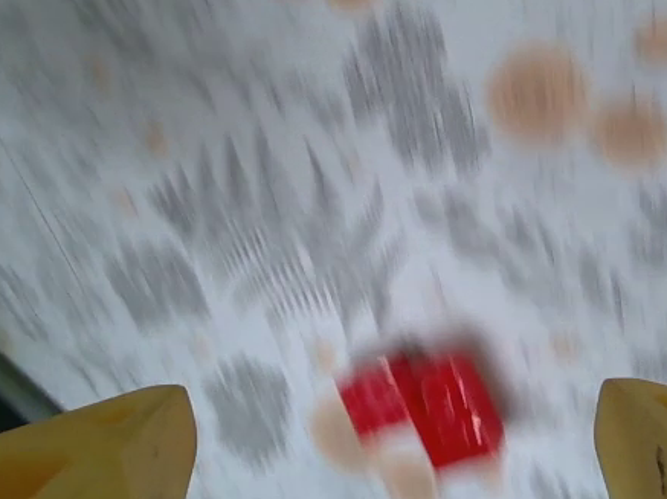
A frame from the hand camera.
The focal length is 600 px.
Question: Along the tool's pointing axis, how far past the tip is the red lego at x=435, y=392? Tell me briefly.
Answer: The red lego at x=435, y=392: 0.131 metres.

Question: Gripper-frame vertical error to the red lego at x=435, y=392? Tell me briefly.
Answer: Shift 0.126 metres down.

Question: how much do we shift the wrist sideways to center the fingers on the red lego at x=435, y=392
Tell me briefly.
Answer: That's 0.021 metres to the right.

